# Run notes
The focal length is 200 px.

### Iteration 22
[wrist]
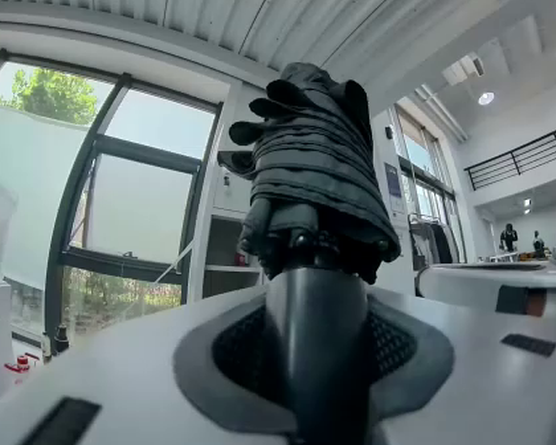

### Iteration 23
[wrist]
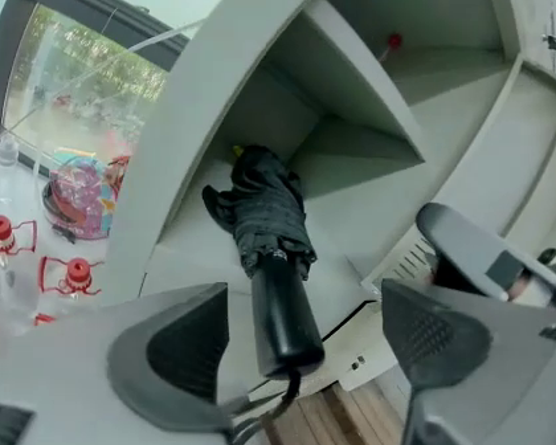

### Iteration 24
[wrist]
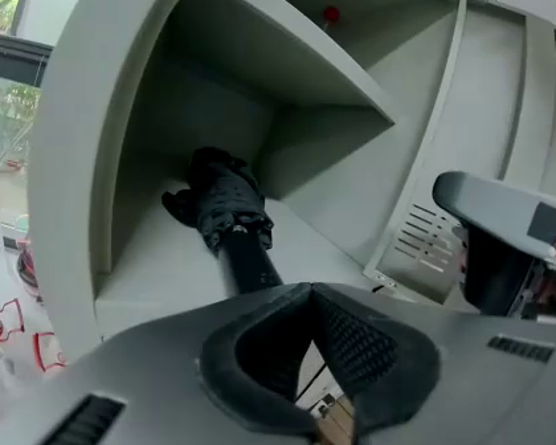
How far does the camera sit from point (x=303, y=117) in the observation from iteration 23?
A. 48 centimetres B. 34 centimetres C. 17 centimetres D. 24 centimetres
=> A.
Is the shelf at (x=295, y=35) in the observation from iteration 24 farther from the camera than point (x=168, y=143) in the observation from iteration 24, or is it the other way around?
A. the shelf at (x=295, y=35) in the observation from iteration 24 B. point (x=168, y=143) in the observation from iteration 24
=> B.
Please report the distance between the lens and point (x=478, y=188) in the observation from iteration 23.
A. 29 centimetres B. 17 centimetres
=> B.
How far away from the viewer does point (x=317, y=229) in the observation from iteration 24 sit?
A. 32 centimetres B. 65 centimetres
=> A.
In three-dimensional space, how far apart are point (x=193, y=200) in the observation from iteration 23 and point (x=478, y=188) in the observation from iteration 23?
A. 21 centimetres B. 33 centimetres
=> B.
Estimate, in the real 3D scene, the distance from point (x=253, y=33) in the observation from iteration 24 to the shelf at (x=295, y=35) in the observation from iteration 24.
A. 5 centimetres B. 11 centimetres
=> A.
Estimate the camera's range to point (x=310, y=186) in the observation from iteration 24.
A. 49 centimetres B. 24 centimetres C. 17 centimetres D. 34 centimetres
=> D.
